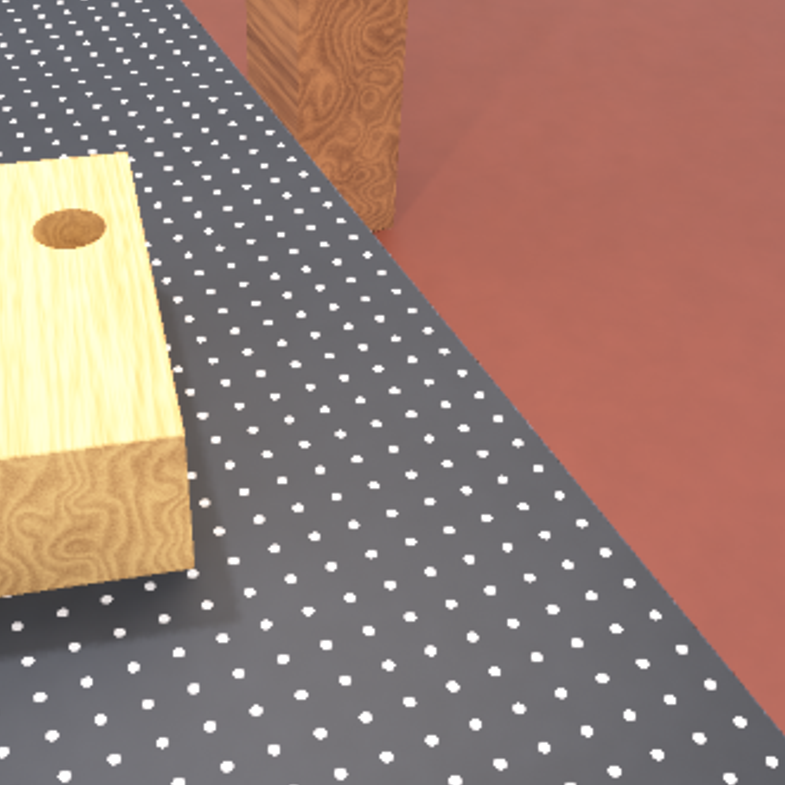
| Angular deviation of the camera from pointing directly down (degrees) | 50 degrees |
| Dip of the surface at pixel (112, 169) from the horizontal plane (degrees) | 0 degrees |
